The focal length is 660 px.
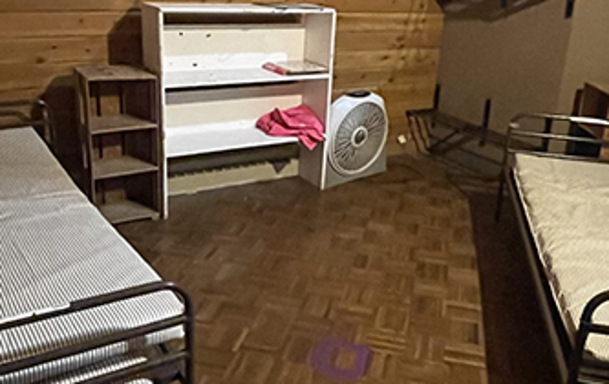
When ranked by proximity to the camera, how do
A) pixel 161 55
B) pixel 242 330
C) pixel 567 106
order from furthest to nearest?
pixel 567 106, pixel 161 55, pixel 242 330

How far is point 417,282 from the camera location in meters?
2.99

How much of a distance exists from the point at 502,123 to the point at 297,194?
1.46 metres

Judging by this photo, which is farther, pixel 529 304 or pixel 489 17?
pixel 489 17

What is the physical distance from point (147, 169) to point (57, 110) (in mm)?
539

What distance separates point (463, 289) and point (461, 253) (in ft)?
1.29

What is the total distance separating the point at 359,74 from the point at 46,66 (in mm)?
1988

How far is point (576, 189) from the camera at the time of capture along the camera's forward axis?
3.10 metres

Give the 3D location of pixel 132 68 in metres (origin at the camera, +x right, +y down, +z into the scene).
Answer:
(-0.88, -0.63, 3.44)

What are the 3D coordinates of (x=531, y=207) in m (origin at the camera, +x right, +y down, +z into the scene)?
(1.01, 0.07, 2.92)

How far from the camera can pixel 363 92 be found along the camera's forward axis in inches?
160

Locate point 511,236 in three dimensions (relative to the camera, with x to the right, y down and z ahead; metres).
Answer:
(1.12, 0.24, 3.55)

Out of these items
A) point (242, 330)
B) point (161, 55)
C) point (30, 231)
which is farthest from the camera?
point (161, 55)

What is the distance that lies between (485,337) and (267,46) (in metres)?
2.20

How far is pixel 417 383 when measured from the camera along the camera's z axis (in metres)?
2.29

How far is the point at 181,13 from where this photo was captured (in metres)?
3.52

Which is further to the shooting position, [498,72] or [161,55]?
[498,72]

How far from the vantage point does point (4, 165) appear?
8.94ft

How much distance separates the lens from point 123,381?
1.64 metres

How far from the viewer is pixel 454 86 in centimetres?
465

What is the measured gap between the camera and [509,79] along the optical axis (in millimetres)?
4224

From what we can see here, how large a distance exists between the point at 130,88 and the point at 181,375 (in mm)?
2143

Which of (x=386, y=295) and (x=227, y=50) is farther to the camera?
(x=227, y=50)
